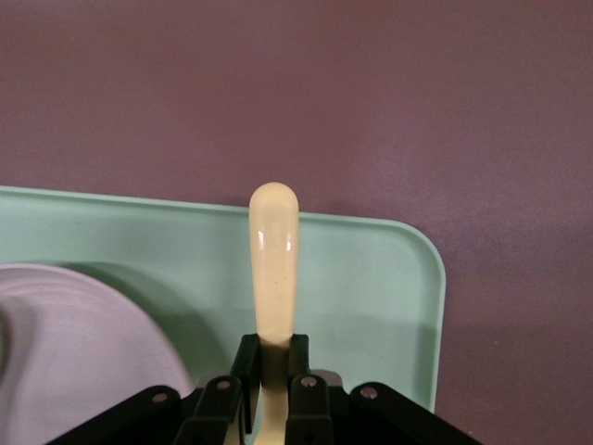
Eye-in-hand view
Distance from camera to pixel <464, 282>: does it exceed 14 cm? Yes
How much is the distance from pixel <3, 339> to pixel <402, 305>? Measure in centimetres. 23.6
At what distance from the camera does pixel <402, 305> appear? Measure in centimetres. 21.1
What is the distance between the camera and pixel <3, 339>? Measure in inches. 8.3
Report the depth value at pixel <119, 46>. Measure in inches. 8.7
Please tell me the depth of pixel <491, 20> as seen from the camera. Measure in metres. 0.213
